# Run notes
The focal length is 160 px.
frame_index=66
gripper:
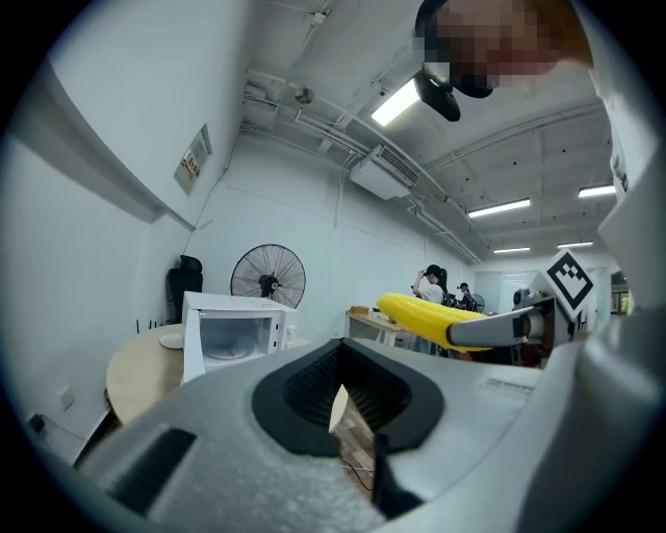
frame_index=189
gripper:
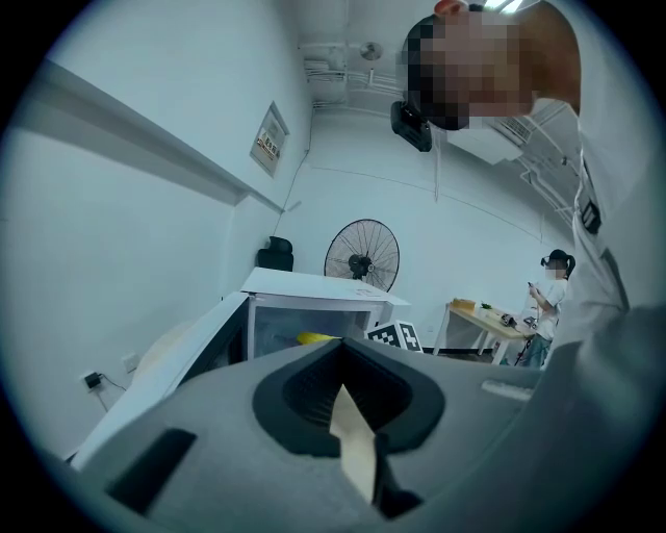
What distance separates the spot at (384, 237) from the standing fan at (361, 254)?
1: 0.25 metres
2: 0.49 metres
1
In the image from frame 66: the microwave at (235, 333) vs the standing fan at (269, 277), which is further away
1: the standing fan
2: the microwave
1
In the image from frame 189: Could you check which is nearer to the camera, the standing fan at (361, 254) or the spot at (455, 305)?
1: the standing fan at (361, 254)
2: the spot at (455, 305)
1
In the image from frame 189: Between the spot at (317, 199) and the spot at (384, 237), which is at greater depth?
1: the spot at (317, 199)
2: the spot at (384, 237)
1
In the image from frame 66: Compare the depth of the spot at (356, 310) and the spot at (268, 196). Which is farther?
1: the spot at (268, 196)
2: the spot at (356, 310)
2
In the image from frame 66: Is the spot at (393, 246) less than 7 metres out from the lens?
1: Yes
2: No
1
